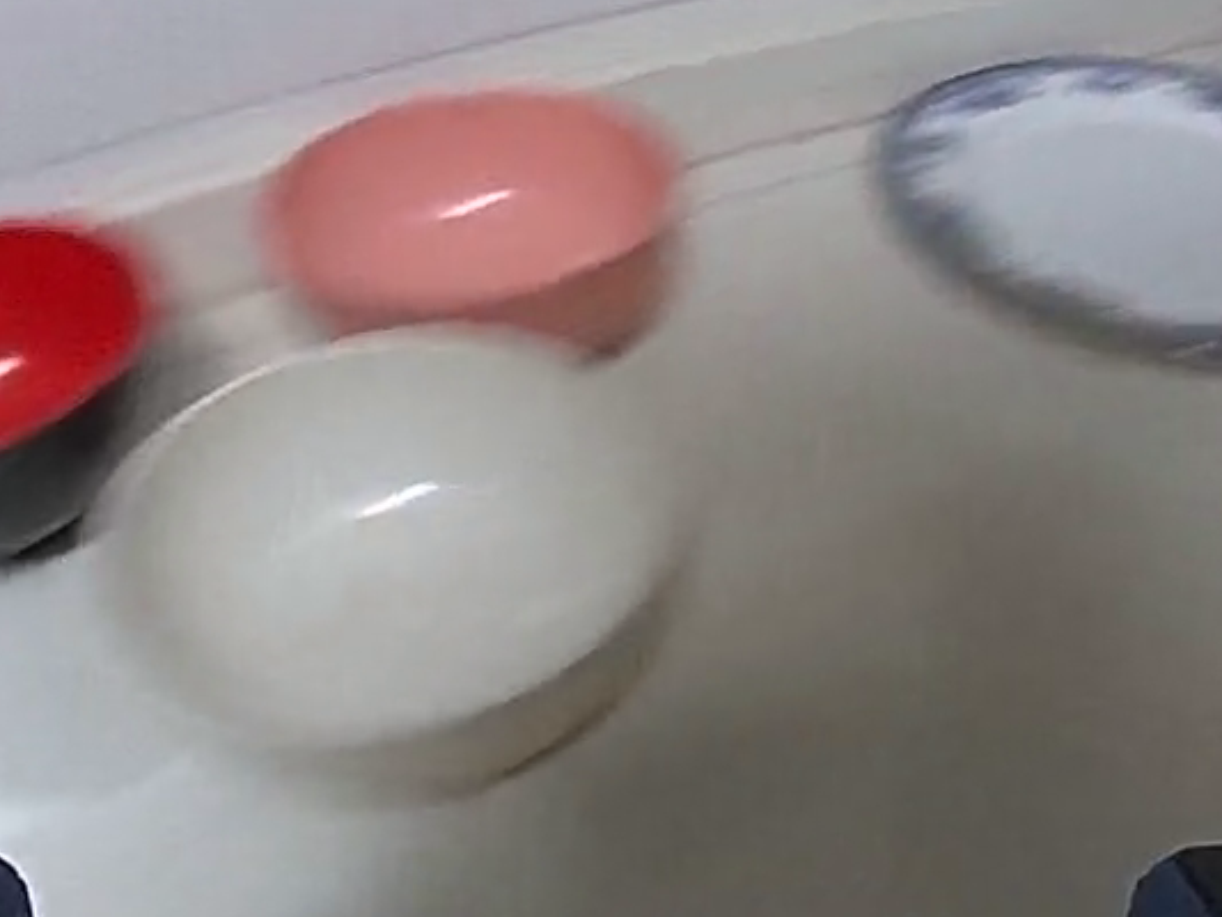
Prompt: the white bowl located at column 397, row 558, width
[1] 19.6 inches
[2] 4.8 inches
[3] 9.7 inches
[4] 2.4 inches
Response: 2

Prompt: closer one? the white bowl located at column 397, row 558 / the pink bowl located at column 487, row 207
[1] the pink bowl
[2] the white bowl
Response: 2

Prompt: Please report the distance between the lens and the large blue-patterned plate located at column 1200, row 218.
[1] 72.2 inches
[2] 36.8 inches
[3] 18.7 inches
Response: 3

